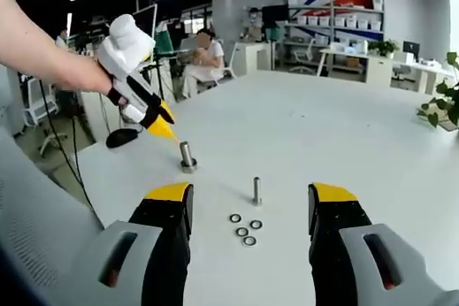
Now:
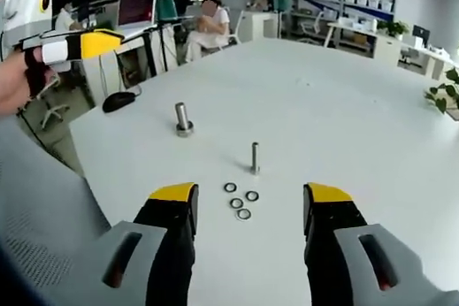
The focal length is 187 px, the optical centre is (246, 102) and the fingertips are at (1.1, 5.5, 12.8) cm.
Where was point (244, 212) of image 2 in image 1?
[249, 239]
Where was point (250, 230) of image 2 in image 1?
[255, 256]
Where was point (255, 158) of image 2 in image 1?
[256, 191]
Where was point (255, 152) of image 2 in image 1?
[256, 186]
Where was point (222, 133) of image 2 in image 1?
[224, 169]
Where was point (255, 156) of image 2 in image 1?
[256, 189]
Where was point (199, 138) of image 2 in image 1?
[203, 173]
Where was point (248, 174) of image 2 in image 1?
[251, 205]
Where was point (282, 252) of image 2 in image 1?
[287, 271]
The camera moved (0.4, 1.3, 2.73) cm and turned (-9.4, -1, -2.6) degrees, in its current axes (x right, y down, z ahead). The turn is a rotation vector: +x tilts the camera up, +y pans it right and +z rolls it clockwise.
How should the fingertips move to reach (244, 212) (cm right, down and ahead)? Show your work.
In image 1: (249, 239)
Lens distortion: too large to triangulate
Depth by eye ≈ 22.0 cm
Right of the camera ≈ -0.2 cm
Down from the camera ≈ 14.7 cm
Offset = (right, down, depth) - fingertips = (-0.2, 14.7, 22.0) - (1.1, 5.5, 12.8) = (-1.3, 9.2, 9.2) cm
Is that point where the fingertips would close? no
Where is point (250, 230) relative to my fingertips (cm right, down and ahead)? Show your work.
In image 1: (255, 256)
Lens distortion: too large to triangulate
Depth by eye ≈ 19.6 cm
Right of the camera ≈ 0.6 cm
Down from the camera ≈ 16.1 cm
Offset = (right, down, depth) - fingertips = (0.6, 16.1, 19.6) - (1.1, 5.5, 12.8) = (-0.5, 10.6, 6.8) cm
Is that point where the fingertips would close? no
